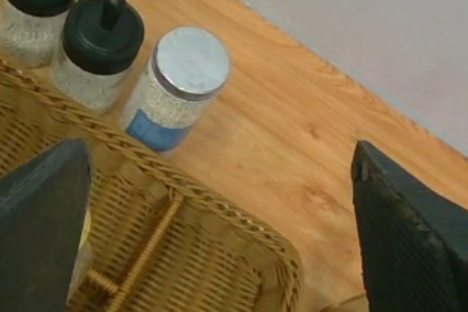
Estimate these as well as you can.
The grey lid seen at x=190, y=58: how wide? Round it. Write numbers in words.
Five centimetres
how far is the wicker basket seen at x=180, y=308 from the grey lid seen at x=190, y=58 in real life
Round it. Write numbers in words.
Twenty-one centimetres
